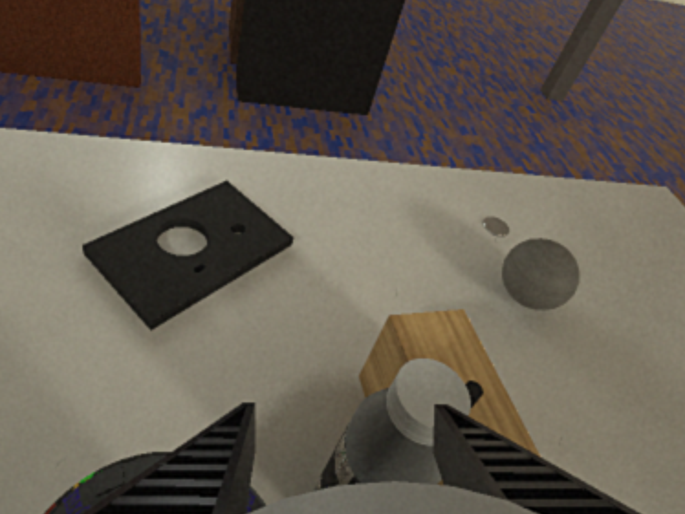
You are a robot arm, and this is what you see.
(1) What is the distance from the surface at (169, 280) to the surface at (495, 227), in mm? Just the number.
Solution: 301
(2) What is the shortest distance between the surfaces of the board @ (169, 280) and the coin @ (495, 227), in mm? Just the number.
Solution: 189
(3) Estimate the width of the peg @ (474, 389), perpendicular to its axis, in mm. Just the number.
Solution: 9
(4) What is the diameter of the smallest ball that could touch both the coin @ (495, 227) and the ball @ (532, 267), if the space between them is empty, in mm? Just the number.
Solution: 45
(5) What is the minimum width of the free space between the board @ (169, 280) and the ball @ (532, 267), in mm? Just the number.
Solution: 168
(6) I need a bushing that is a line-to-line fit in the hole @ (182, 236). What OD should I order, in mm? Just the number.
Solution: 38
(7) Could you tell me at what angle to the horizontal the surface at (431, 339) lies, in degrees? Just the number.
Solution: 0
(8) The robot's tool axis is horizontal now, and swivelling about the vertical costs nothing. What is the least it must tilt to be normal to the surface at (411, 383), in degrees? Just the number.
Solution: 90
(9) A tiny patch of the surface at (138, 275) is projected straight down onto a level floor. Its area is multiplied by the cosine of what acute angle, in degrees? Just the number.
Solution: 0
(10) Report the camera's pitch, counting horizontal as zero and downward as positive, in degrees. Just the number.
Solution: 45
